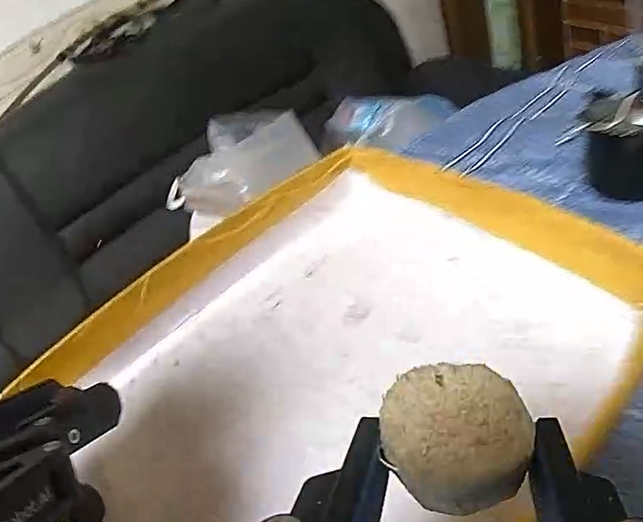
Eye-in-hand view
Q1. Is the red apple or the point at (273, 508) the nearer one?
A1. no red apple in this image

Q2. Does the photo show a round tan fruit?
A2. yes

